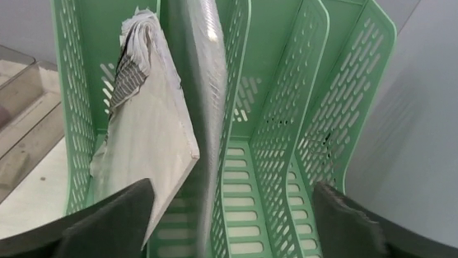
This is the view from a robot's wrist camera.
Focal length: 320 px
Horizontal alignment with the green file rack at (311, 74) requires moving which way, left or right? Answer in JSON. -> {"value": "right"}
How far past the fingertips, in the pointing direction, is the green file rack at (311, 74), in cm? Answer in JSON. -> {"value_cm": 19.6}
